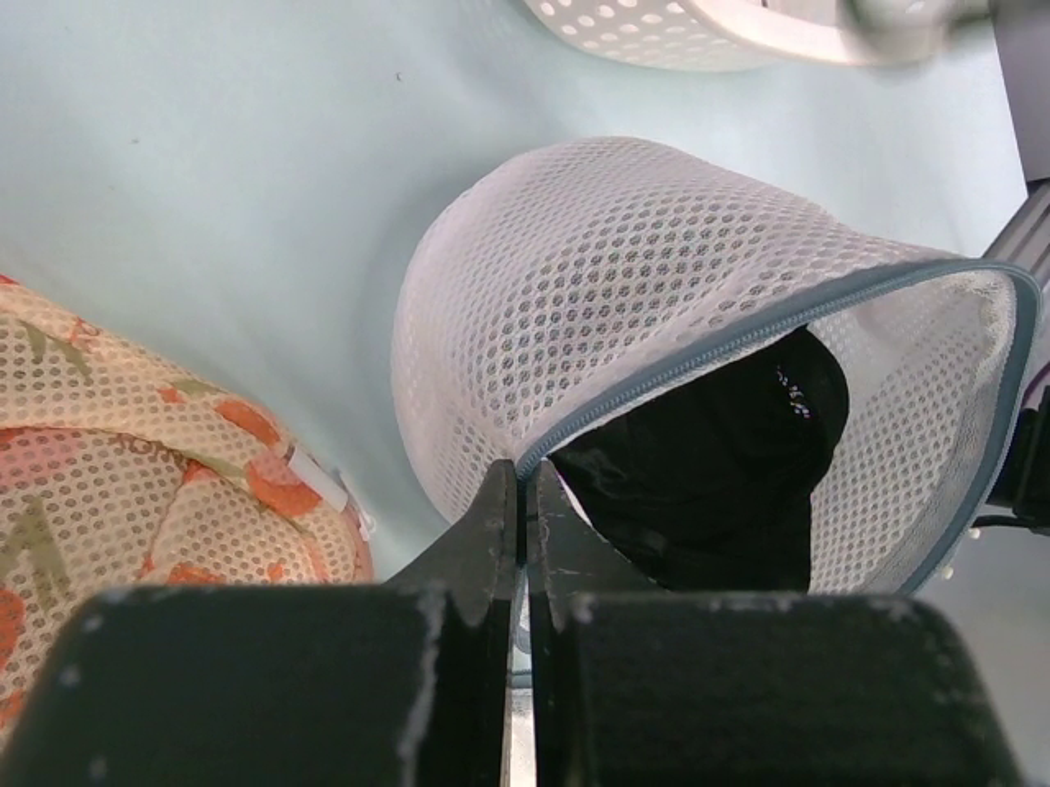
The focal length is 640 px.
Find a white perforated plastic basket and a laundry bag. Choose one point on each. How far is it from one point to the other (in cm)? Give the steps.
White perforated plastic basket: pixel (686, 33), depth ≈ 23.2 cm
Laundry bag: pixel (607, 271), depth ≈ 14.0 cm
Offset in the image plane ≈ 11.3 cm
Depth offset = 23.2 - 14.0 = 9.2 cm
Straight-line distance = sqrt(offset in the image plane^2 + depth offset^2) = sqrt(11.3^2 + 9.2^2) = 14.6 cm
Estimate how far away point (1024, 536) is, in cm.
57.0
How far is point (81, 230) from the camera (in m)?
0.18
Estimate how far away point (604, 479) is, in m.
0.21
